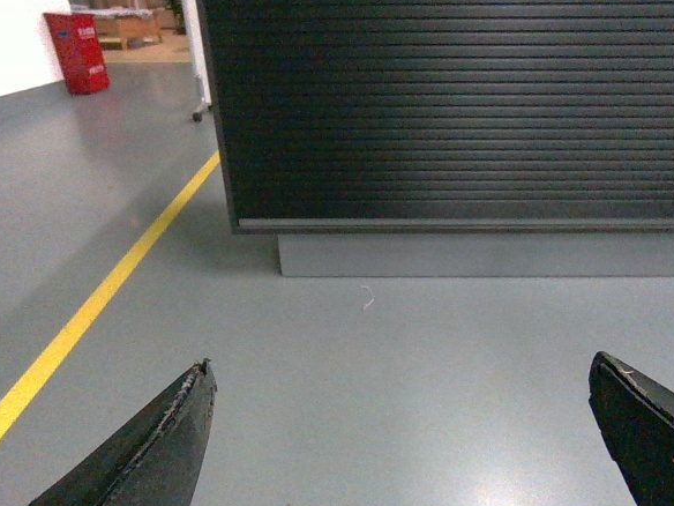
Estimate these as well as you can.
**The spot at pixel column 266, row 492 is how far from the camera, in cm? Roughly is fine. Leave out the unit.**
69

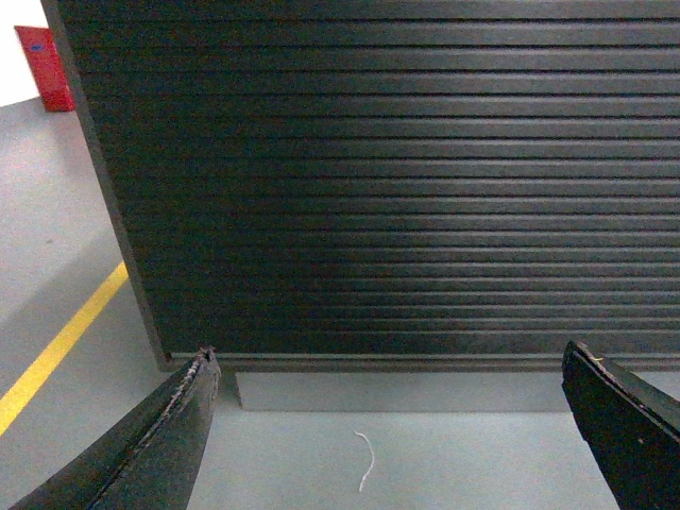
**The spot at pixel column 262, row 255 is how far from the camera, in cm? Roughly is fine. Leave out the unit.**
55

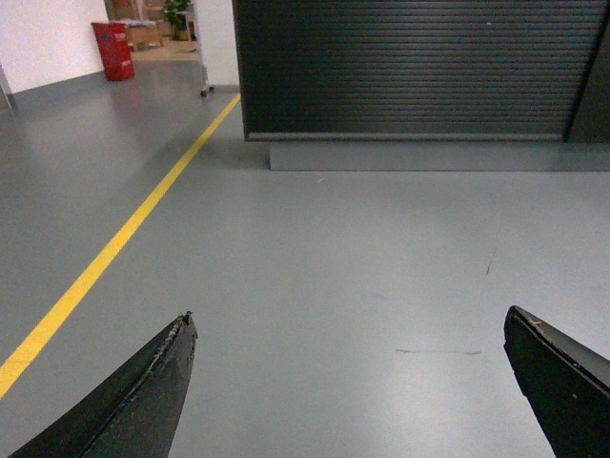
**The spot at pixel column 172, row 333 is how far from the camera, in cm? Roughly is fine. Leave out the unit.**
9

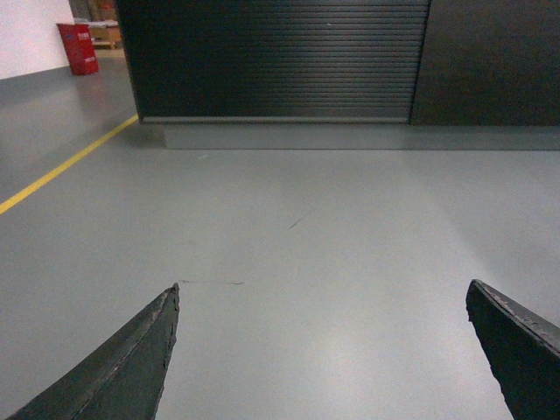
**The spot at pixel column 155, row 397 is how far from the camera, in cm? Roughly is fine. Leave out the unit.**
9

